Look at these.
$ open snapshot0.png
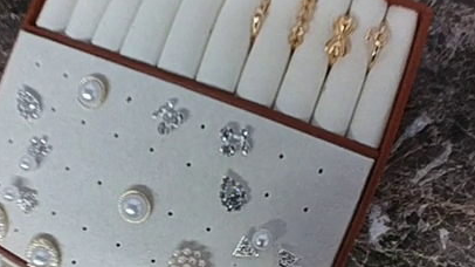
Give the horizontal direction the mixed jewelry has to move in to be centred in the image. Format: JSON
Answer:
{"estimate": "right"}
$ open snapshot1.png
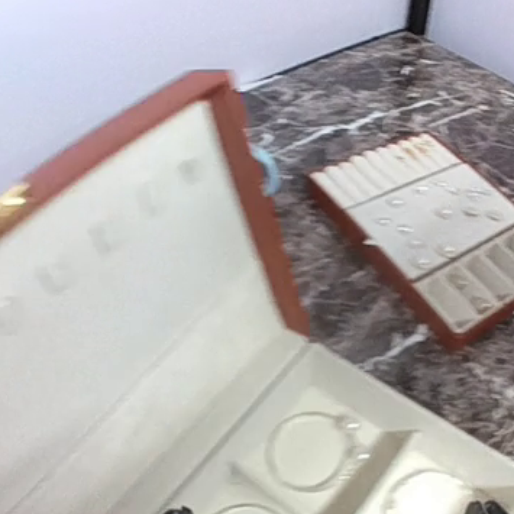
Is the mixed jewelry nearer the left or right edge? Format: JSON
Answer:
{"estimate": "right"}
